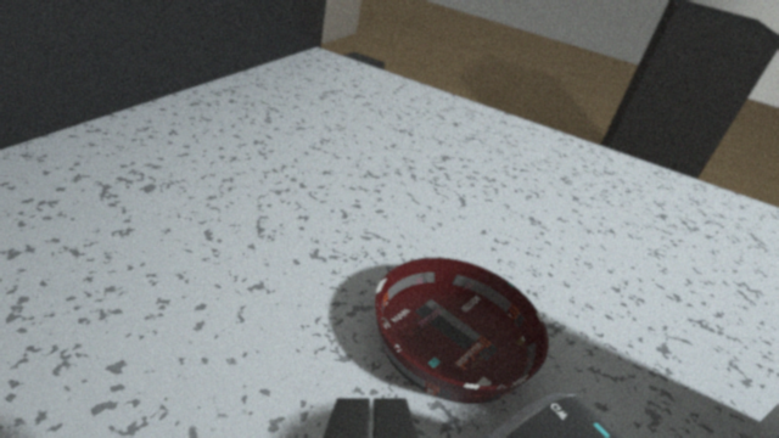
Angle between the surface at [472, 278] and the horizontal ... 74°
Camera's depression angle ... 33°
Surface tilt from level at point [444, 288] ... 2°
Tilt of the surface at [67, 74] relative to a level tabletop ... 90°
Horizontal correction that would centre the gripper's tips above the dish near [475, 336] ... 0.15 metres
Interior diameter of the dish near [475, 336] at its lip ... 0.10 metres
